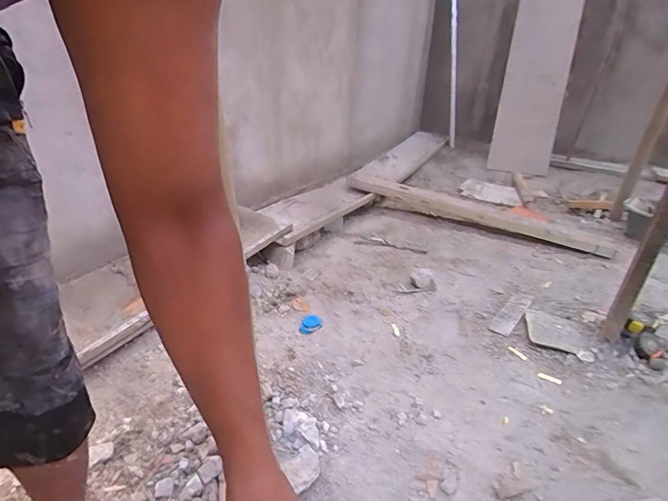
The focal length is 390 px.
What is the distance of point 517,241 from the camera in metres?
1.97

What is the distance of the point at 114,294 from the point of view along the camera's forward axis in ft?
3.85

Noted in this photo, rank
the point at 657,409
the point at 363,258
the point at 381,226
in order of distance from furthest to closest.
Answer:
the point at 381,226, the point at 363,258, the point at 657,409

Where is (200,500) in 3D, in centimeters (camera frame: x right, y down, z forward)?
(-25.6, 48.0, 74.2)

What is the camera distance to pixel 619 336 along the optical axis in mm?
1254

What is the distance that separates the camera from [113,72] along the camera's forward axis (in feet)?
0.73

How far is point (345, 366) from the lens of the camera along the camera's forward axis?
1101 mm

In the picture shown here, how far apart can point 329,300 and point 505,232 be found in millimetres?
1145

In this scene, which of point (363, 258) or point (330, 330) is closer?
point (330, 330)

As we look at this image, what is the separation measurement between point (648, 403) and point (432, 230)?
114.2cm

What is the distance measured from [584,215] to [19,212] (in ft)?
8.95

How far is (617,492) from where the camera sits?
815mm

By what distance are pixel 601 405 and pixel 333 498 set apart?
0.77 metres

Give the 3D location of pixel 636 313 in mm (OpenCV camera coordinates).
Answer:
(1003, 209, 1279)

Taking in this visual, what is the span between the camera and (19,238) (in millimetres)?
433

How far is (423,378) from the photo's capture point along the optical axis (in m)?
1.08

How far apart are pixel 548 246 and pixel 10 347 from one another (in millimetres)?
2054

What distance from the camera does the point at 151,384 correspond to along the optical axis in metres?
1.01

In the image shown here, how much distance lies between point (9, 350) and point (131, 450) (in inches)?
20.48

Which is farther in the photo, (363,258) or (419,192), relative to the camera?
(419,192)

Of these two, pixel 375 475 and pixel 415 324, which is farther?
pixel 415 324

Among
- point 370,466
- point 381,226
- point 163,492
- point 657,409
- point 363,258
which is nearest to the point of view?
point 163,492

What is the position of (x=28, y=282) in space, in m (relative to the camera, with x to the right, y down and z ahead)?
(-0.344, 0.036, 0.435)
